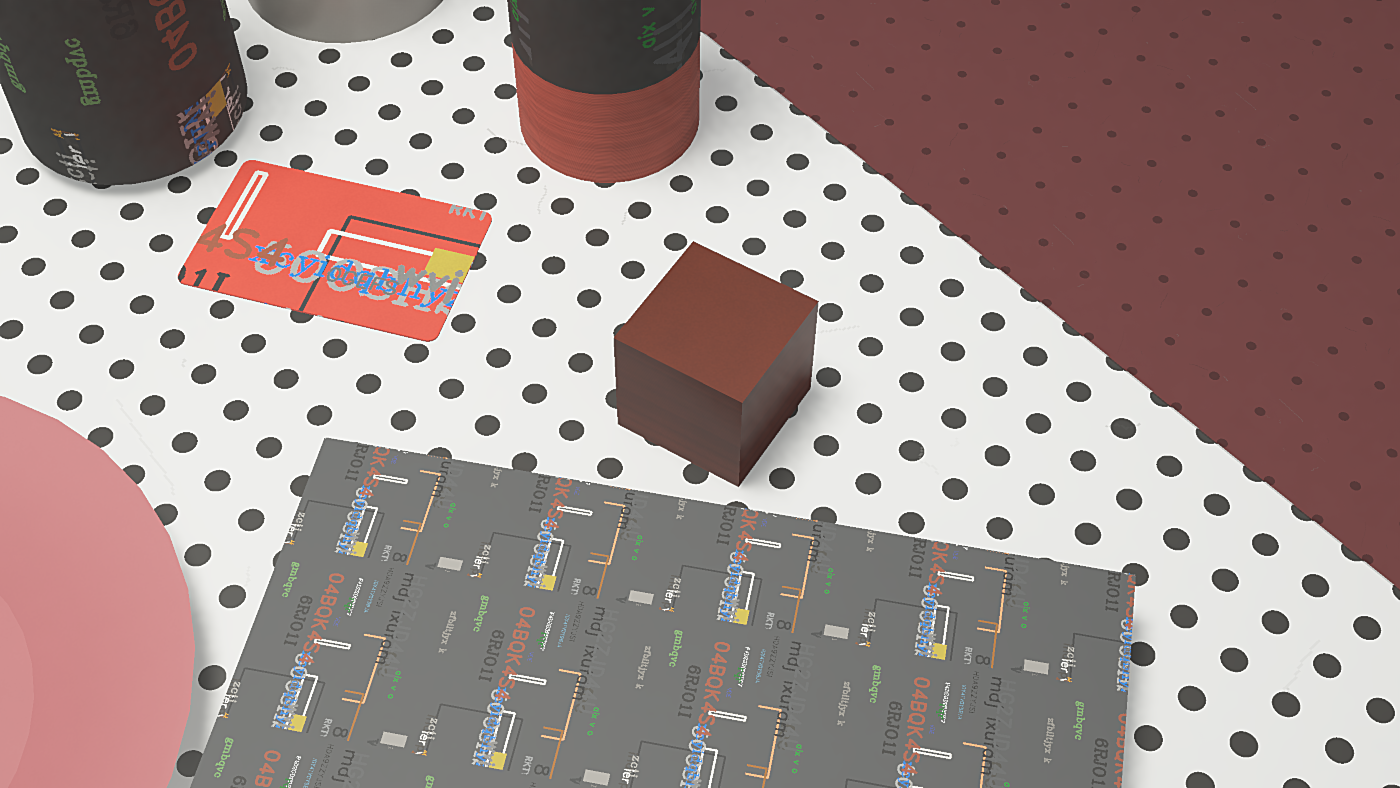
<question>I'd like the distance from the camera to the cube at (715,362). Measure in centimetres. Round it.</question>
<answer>around 51 cm</answer>
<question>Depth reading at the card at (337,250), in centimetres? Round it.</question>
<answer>around 58 cm</answer>
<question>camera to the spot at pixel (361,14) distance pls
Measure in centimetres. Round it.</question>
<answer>around 63 cm</answer>
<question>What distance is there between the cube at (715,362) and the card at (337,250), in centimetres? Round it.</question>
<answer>around 14 cm</answer>
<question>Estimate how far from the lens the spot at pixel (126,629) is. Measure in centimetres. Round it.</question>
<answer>around 49 cm</answer>
